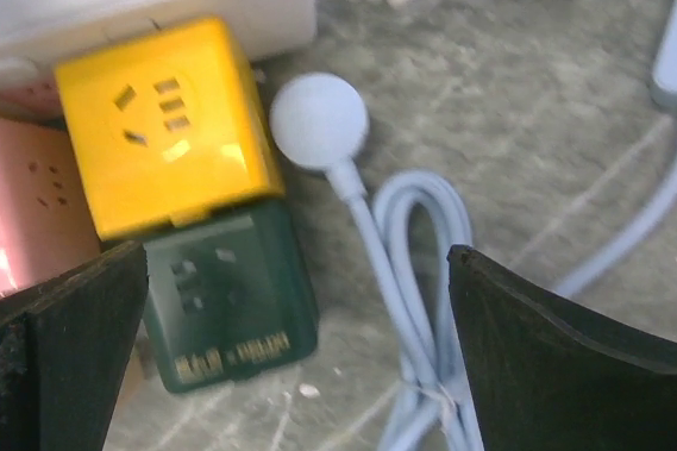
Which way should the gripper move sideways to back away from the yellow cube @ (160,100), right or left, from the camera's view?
right
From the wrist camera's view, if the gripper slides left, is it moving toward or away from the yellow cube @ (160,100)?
toward
